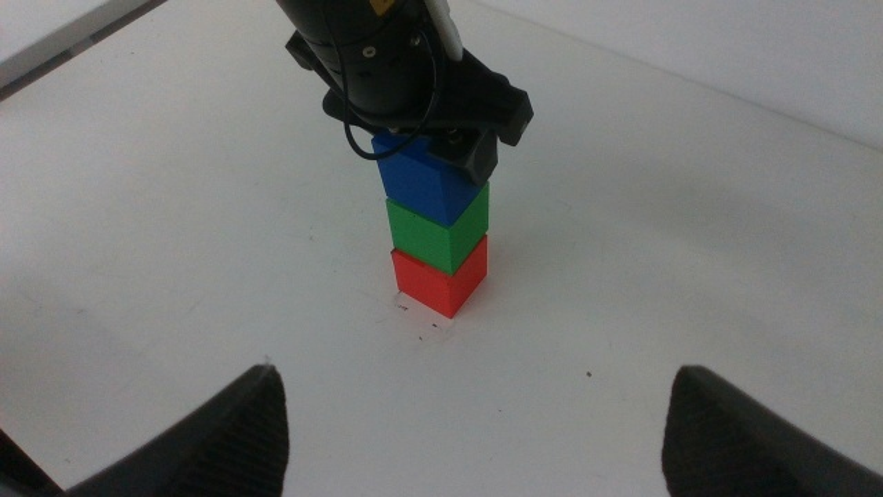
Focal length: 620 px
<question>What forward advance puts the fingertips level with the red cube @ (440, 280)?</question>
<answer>approx. 302 mm</answer>
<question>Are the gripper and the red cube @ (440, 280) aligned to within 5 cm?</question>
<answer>no</answer>
